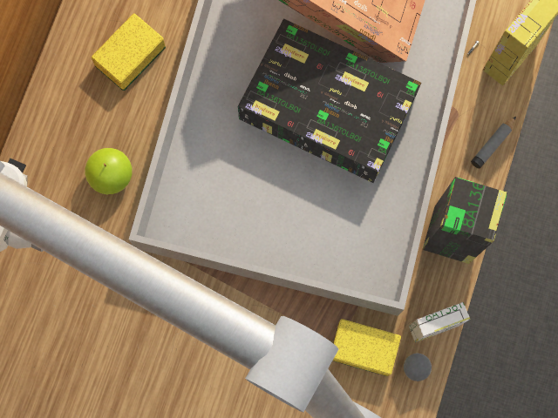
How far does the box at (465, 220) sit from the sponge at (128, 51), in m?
Around 0.57 metres, point to point.

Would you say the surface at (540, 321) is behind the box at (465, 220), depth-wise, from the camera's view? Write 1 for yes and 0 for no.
1

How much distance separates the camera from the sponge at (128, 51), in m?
Its depth is about 1.65 metres.

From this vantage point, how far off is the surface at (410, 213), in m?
Approximately 1.64 metres.

